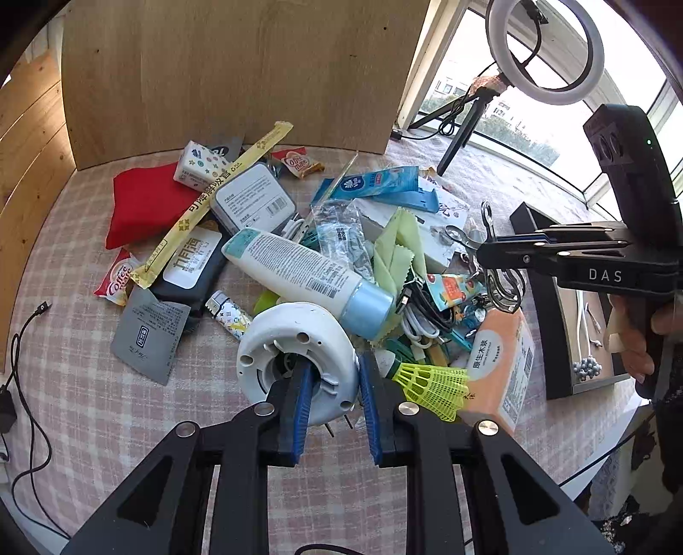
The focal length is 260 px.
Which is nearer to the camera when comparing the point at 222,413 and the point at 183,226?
the point at 222,413

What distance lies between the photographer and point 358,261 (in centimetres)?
23.1

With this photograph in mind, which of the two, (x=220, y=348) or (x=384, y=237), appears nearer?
(x=220, y=348)

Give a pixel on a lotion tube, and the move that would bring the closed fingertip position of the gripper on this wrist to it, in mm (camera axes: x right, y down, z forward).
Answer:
(299, 273), offset (-27, -46, 57)

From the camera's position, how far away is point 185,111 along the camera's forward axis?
256mm

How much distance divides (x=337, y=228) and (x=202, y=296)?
138mm

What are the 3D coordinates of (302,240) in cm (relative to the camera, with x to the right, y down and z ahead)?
(-3.3, -4.5, 23.9)

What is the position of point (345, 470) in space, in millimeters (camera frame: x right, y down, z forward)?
(6, 153, 183)

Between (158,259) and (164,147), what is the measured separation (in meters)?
0.232

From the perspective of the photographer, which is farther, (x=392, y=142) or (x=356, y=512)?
(x=392, y=142)

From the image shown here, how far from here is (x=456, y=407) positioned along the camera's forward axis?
0.168 m

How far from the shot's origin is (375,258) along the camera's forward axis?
24.0cm

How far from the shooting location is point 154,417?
16.5cm

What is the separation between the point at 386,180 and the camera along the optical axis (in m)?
0.263

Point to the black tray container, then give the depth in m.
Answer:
(551, 308), 0.281 m

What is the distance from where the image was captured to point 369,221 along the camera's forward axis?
0.256 metres

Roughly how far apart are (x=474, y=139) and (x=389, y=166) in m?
0.319

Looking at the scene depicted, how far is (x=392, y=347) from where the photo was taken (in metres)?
0.226

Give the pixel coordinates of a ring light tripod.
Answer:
[461,128]

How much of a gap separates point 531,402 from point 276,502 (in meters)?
0.311
